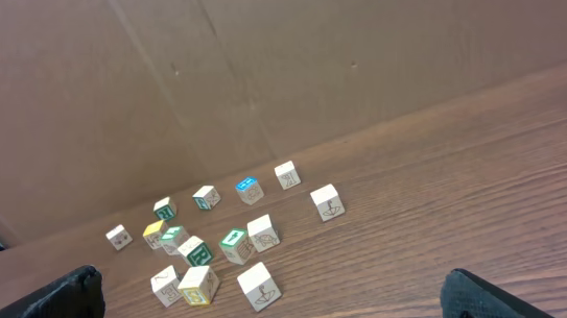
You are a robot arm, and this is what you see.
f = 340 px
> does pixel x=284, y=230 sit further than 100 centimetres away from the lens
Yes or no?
no
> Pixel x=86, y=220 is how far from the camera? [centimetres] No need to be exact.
81 centimetres
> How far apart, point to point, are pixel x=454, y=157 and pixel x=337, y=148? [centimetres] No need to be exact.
20 centimetres
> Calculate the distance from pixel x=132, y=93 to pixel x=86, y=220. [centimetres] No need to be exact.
38 centimetres
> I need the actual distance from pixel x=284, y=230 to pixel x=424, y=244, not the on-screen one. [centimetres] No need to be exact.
18 centimetres
